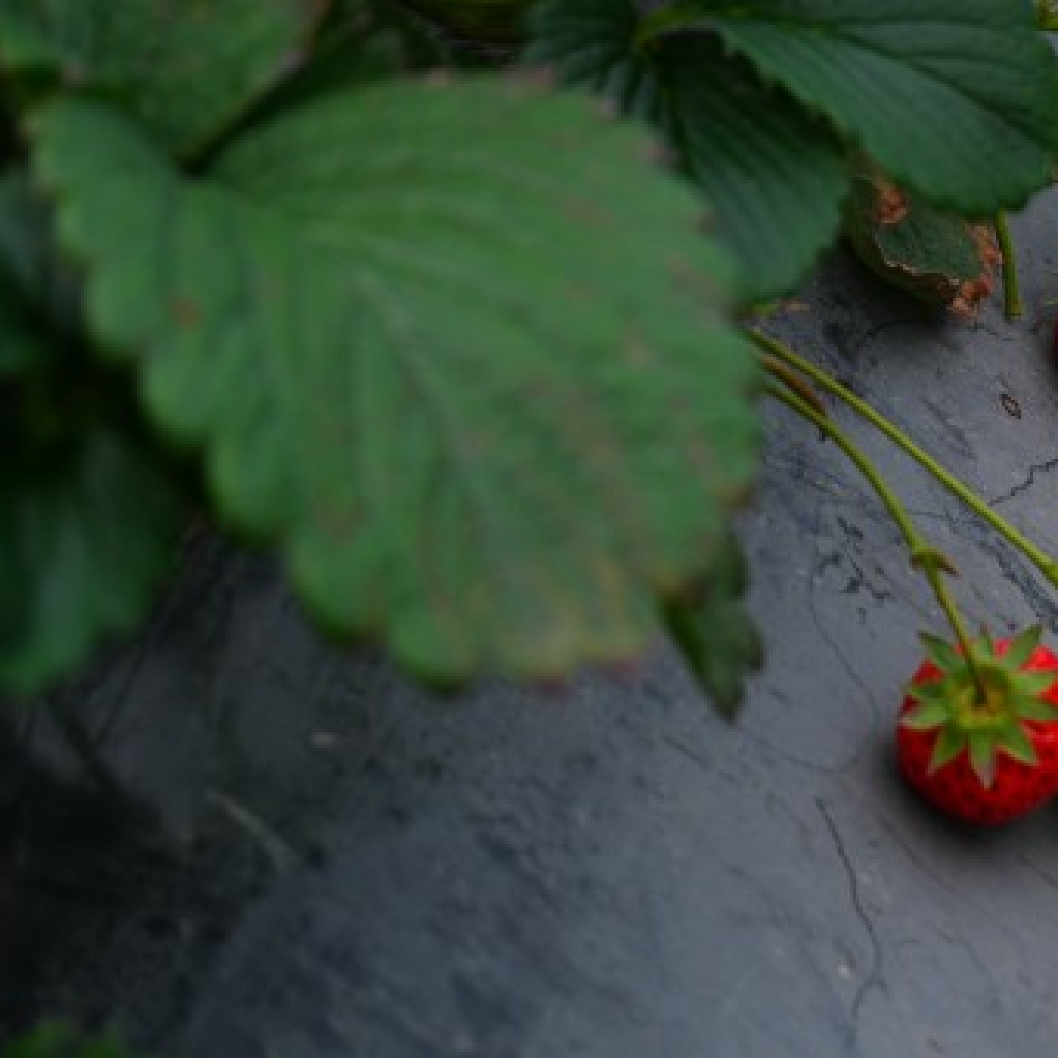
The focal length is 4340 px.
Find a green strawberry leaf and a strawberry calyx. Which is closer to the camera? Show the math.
Green strawberry leaf: pixel (429, 361), depth ≈ 52.3 cm
Strawberry calyx: pixel (981, 702), depth ≈ 65.4 cm
Compare the depths: 52.3 < 65.4
Answer: green strawberry leaf
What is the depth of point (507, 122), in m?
0.55
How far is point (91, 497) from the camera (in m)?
0.53
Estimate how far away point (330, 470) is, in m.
0.51
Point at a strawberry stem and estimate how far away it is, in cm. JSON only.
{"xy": [960, 497], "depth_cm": 70.2}
